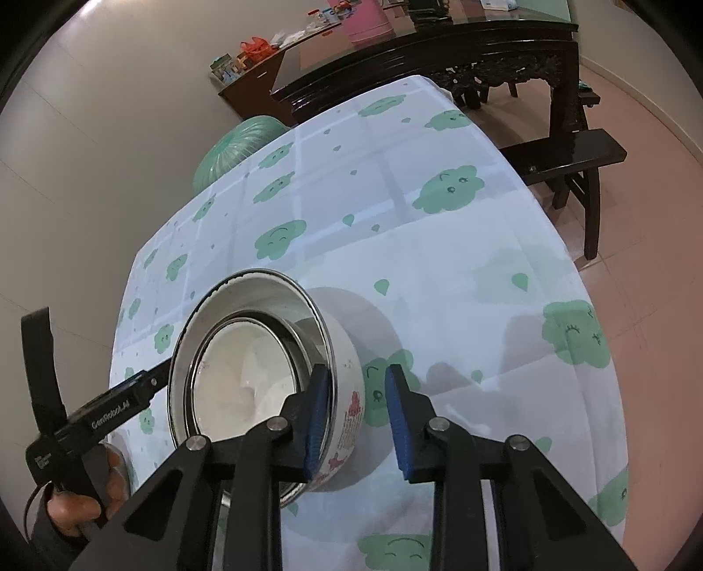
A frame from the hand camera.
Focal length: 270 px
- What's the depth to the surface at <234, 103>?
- approx. 1781 mm
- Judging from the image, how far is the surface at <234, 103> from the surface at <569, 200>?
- approx. 2608 mm
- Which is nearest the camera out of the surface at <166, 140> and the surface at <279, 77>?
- the surface at <279, 77>
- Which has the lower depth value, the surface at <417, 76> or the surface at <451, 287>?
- the surface at <451, 287>
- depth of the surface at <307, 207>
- approx. 270 mm
